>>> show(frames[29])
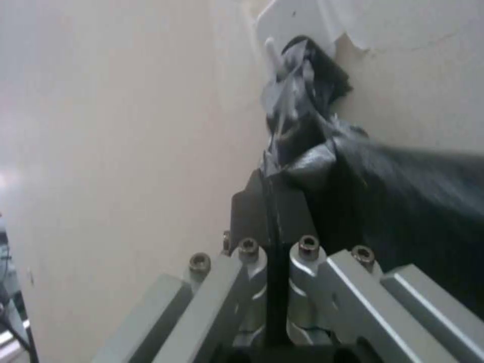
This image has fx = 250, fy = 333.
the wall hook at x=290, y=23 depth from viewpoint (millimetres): 169
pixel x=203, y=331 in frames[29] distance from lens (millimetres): 62
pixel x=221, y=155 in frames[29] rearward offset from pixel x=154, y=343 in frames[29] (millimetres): 175
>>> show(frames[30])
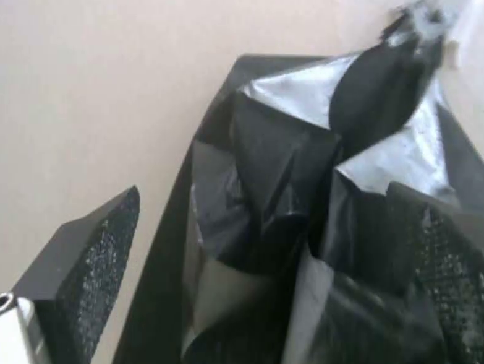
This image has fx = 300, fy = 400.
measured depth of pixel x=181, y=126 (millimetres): 367
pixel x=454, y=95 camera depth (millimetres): 278
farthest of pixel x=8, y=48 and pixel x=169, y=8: pixel x=8, y=48
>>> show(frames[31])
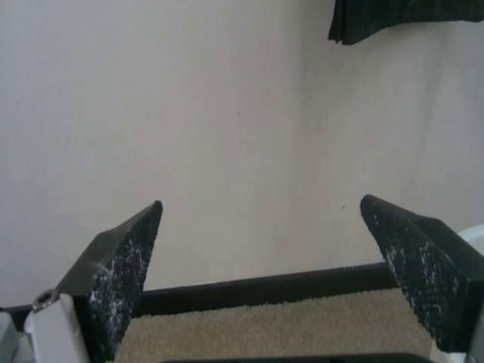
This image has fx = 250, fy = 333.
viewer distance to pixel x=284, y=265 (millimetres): 536
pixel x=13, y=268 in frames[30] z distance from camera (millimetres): 469
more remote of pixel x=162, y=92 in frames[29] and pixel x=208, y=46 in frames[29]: pixel x=162, y=92 in frames[29]
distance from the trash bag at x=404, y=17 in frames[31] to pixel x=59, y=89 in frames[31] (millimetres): 522
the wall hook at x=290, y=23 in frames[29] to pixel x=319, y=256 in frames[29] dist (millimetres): 128
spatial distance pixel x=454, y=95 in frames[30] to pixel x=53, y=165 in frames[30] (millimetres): 502
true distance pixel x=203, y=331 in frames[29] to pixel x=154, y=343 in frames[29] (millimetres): 14
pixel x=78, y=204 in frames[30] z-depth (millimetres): 418
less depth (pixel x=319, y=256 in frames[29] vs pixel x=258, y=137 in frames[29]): pixel x=319, y=256 in frames[29]
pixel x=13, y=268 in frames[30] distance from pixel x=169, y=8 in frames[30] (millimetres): 396
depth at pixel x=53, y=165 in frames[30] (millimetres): 436
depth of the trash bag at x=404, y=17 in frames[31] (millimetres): 332
